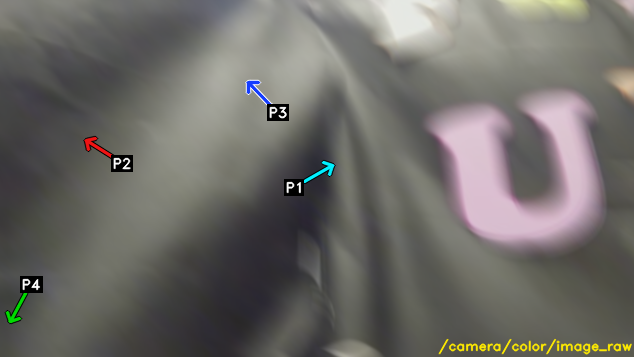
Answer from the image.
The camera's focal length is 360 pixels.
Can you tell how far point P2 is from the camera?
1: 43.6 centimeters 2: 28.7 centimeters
1
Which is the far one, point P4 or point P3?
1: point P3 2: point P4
1
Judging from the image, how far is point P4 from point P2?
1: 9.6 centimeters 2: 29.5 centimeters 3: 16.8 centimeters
2
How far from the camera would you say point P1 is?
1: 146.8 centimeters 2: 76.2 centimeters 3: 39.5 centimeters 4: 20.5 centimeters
2
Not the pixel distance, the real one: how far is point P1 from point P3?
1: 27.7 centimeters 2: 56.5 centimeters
1
